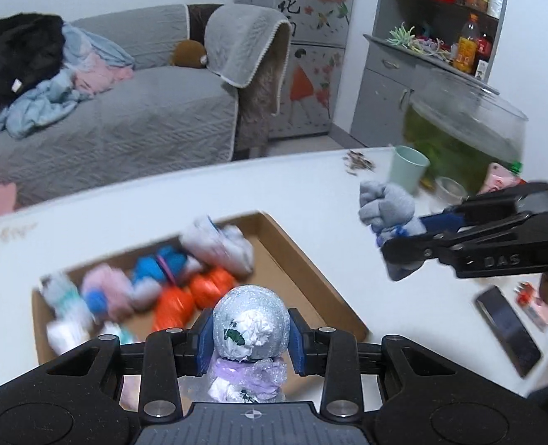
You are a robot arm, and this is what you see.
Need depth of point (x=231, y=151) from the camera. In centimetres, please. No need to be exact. 118 cm
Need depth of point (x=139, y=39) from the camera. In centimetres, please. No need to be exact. 112 cm
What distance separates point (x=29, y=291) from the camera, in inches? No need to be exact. 12 in
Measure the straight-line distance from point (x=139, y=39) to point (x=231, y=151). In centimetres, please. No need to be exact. 69 cm
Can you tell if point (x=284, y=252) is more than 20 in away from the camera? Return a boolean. false
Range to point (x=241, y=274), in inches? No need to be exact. 14 in
